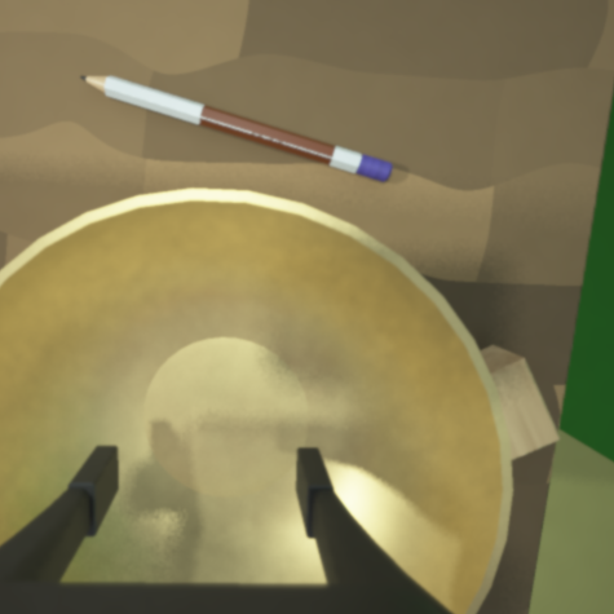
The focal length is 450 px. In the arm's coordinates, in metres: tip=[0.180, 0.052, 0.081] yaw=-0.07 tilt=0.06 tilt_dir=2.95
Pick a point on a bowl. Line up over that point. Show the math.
Bowl: at (219, 400)
Where the gripper would land: (222, 416)
Offset right in the image: about -0.002 m
Offset up in the image: about 0.008 m
Image right, in the arm's axes = (cos(yaw), sin(yaw)) = (cos(-0.07), sin(-0.07)) = (0.998, -0.070)
Image up, in the arm's axes = (-sin(yaw), cos(yaw)) = (0.070, 0.998)
Move = offset right * image right + offset up * image up = -0.002 * (0.998, -0.070) + 0.008 * (0.070, 0.998) = (-0.001, 0.008) m
Goal = tip + move = (0.180, 0.052) + (-0.001, 0.008) = (0.179, 0.060) m
Distance to move = sqrt((-0.001)^2 + 0.008^2) = 0.008 m
Lined up before moving (within 0.02 m)? 0.008 < 0.02, so yes
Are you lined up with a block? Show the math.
Block: at (520, 402)
Where the gripper would land: (222, 416)
Offset right in the image: about 0.119 m
Offset up in the image: about 0.018 m
Image right, in the arm's axes = (cos(yaw), sin(yaw)) = (cos(-0.07), sin(-0.07)) = (0.998, -0.070)
Image up, in the arm's axes = (-sin(yaw), cos(yaw)) = (0.070, 0.998)
Move = offset right * image right + offset up * image up = 0.119 * (0.998, -0.070) + 0.018 * (0.070, 0.998) = (0.120, 0.010) m
Goal = tip + move = (0.180, 0.052) + (0.120, 0.010) = (0.300, 0.062) m
Distance to move = sqrt(0.120^2 + 0.010^2) = 0.120 m
Lined up (within 0.02 m)? 0.120 >= 0.02, so no
